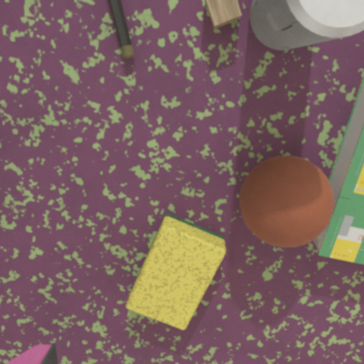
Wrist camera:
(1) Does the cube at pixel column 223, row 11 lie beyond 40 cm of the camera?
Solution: nope
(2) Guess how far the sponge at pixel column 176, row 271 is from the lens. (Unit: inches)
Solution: 12.8 in from the camera.
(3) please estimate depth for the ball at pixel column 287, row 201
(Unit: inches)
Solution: The depth is 10.1 in.
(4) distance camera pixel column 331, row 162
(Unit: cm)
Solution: I'd say 31.7 cm.
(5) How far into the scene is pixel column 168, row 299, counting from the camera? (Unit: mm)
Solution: I'd say 335 mm.
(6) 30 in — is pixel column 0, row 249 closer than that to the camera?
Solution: yep
